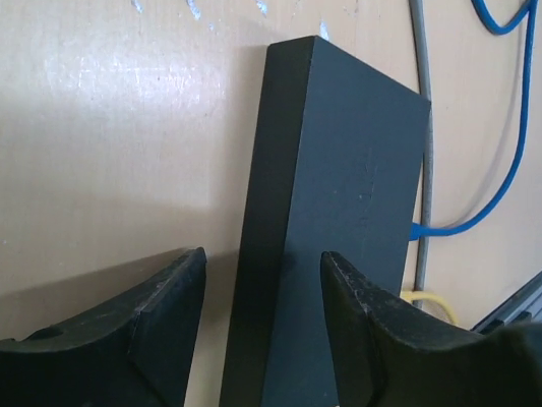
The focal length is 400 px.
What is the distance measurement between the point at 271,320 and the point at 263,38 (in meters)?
0.110

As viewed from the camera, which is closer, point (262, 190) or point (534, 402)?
point (534, 402)

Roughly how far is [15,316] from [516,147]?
444mm

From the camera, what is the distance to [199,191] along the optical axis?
0.487ft

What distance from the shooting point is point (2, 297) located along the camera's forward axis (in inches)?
4.28

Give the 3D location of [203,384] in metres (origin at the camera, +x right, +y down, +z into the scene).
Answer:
(-0.028, 0.074, 0.162)

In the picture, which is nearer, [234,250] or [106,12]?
[106,12]

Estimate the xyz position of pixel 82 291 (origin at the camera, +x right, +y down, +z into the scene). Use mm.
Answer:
(-59, 27, 123)

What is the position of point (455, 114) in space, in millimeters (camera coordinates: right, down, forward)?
(135, -65, 290)

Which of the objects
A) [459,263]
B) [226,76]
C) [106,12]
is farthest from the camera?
[459,263]

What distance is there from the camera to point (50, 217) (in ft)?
0.376

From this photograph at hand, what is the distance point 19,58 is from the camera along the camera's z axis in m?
0.105

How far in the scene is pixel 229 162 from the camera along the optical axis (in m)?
0.156

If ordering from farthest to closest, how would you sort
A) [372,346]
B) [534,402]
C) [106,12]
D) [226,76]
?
[226,76] → [106,12] → [372,346] → [534,402]

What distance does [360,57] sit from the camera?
205 millimetres

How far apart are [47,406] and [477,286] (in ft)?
1.325

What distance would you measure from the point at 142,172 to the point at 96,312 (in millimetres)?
56

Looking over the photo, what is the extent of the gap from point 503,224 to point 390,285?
0.271 meters

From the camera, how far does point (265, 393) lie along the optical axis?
5.94 inches

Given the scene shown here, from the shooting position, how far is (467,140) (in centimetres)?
31.3

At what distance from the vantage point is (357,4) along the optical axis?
197 mm

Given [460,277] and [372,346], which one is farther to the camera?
[460,277]

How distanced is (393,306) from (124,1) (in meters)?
0.115
